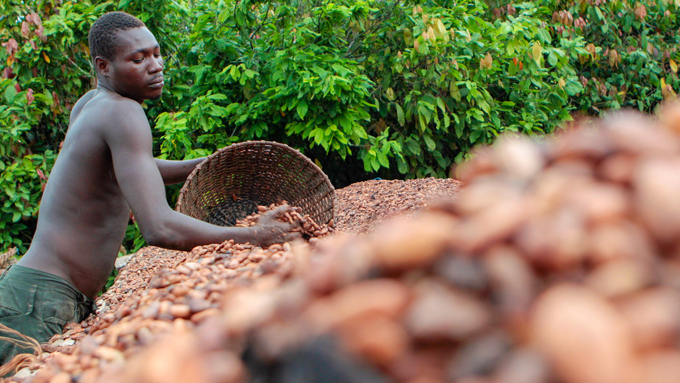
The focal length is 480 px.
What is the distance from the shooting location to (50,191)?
160 cm

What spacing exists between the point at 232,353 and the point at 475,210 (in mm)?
172

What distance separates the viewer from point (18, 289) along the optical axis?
1.52m

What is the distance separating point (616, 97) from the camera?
430 cm

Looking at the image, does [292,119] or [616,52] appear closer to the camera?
[292,119]

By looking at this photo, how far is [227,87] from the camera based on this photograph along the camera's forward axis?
128 inches

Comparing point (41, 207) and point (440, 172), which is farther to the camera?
point (440, 172)

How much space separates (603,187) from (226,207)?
1.83 meters

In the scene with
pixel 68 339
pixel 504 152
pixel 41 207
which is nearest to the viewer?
pixel 504 152

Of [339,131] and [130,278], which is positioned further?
[339,131]

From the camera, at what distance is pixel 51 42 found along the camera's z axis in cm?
320

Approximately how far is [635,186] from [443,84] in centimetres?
326

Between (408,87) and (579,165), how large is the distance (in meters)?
3.35

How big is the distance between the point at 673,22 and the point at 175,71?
4702 mm

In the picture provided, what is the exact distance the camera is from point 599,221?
26 centimetres

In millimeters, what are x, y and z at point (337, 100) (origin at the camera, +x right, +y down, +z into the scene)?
(-16, -533, 2812)

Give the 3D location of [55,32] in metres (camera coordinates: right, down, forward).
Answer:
(-1.78, -1.00, 3.00)

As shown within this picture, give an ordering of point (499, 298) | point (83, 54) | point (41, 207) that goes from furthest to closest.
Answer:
point (83, 54) > point (41, 207) > point (499, 298)

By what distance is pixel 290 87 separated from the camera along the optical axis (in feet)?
9.41

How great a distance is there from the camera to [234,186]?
2.03m

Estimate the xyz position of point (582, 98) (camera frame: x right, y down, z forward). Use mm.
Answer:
(2172, -836, 4297)

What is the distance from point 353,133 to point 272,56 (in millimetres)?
775

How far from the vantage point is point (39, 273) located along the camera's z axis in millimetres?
1541
